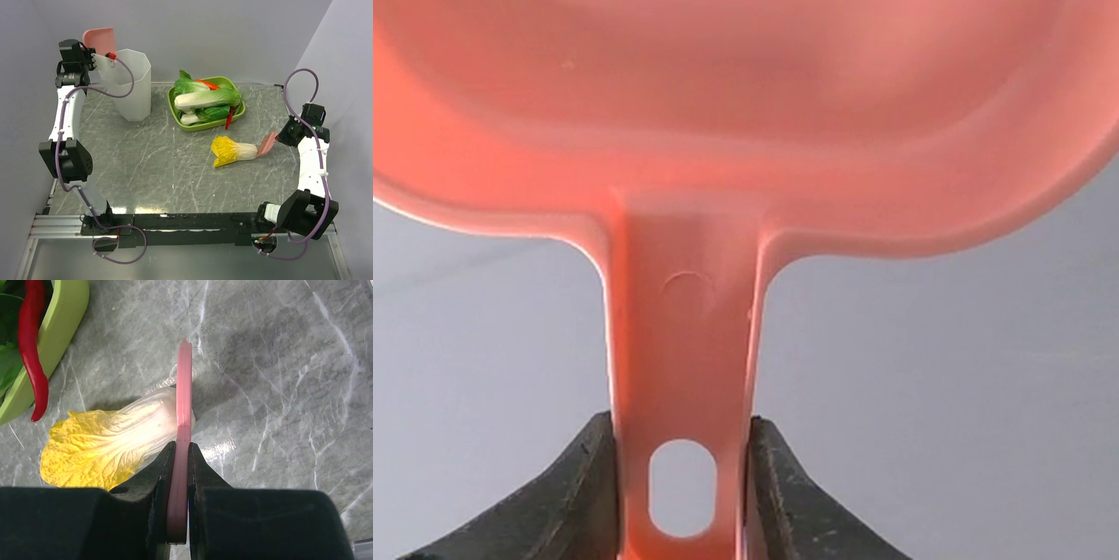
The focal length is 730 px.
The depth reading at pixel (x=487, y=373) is 14.1 inches.
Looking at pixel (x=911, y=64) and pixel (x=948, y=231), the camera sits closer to pixel (x=948, y=231).
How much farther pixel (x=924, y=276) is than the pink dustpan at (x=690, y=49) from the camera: 9.0 inches.
